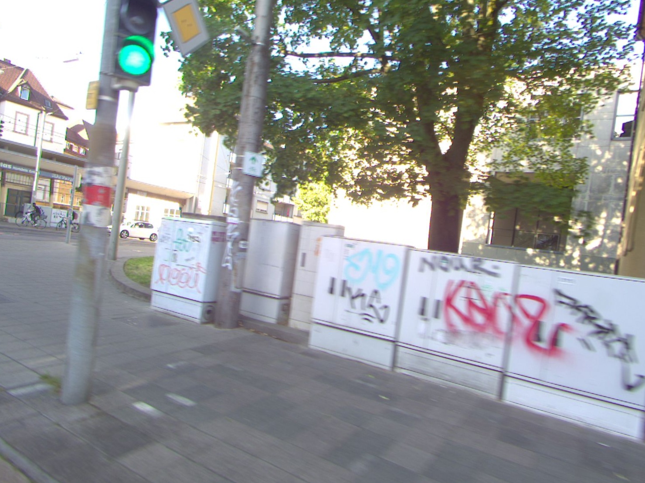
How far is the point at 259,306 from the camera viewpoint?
252 inches

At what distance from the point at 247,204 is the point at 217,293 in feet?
4.44

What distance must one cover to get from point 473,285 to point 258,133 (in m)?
3.42

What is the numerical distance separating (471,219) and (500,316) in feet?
68.8

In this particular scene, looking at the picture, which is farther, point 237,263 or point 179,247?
point 179,247

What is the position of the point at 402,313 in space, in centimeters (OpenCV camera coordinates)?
(91, 79, 486)

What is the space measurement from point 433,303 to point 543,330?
3.60 ft

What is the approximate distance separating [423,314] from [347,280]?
102 cm

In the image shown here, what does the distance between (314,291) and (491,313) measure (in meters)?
2.42

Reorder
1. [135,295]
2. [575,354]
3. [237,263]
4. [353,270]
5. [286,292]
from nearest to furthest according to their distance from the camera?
[575,354], [353,270], [237,263], [286,292], [135,295]

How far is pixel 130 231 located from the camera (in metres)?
34.0

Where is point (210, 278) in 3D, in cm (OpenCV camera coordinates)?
(-159, 50, 613)

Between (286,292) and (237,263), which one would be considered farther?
(286,292)

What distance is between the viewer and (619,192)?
20389mm

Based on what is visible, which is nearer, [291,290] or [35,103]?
[291,290]

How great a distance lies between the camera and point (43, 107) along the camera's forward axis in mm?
55767

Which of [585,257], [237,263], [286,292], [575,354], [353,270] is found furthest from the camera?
[585,257]

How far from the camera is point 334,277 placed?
5305 millimetres

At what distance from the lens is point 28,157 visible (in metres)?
32.6

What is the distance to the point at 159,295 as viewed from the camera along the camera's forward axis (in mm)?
6566

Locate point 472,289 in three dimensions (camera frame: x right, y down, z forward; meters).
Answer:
(1.56, 0.48, 4.41)

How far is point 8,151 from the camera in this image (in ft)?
110

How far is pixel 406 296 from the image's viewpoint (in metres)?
4.80
